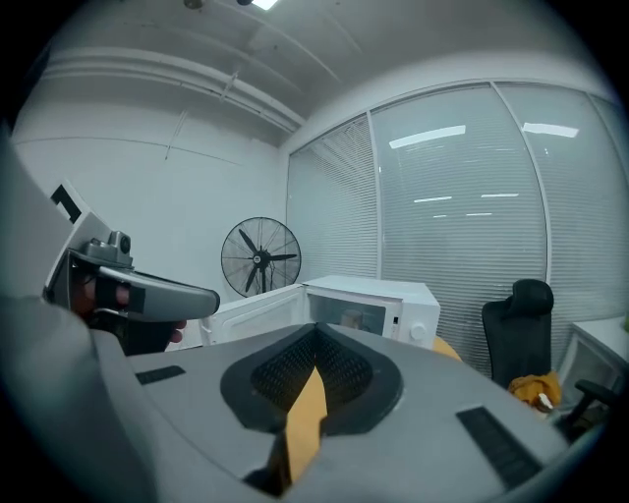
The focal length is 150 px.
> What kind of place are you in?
An office-like indoor room
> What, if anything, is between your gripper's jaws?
A flat yellow-orange object
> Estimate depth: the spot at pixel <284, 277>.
It's about 143.0 centimeters away.
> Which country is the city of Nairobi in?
Kenya
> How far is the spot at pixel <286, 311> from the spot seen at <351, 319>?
It's about 23.6 centimeters.
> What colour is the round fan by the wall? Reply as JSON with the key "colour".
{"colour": "black"}
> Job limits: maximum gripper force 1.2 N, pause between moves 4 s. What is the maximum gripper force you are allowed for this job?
The maximum gripper force is 1.2 N.
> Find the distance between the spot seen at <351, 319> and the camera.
Approximately 50.6 centimeters.
